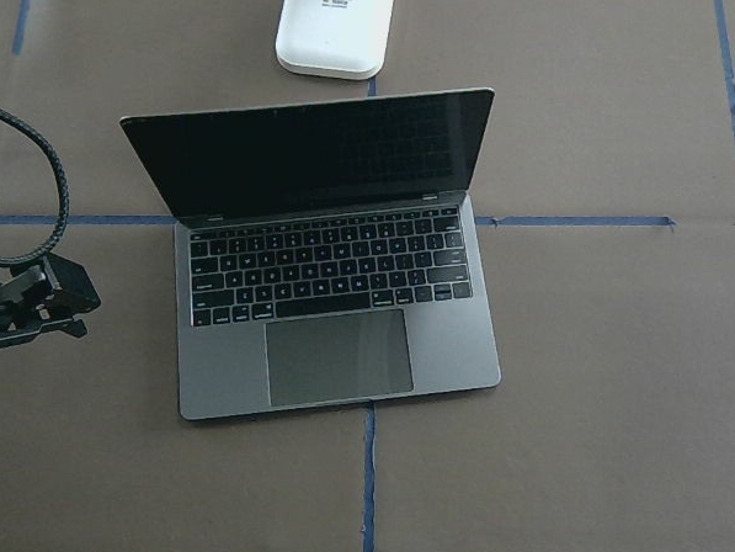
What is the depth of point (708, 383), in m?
0.838
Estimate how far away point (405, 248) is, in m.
0.880
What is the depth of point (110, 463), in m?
0.806
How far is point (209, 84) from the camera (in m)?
0.955
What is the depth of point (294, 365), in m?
0.829
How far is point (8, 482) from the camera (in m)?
0.795
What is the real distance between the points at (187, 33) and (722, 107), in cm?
60.5
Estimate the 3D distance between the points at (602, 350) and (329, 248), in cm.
29.2
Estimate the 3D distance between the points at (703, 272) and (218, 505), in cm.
53.5
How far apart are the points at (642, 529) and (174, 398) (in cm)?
45.6
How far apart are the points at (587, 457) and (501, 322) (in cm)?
15.5
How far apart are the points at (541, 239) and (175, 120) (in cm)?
40.0
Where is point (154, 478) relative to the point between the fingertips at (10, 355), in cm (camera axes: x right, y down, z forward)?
3.0, 12.3, 23.4
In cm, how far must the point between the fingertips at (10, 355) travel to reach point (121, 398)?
26.7
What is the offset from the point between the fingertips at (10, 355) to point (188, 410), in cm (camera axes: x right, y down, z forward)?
5.7, 6.2, 25.5
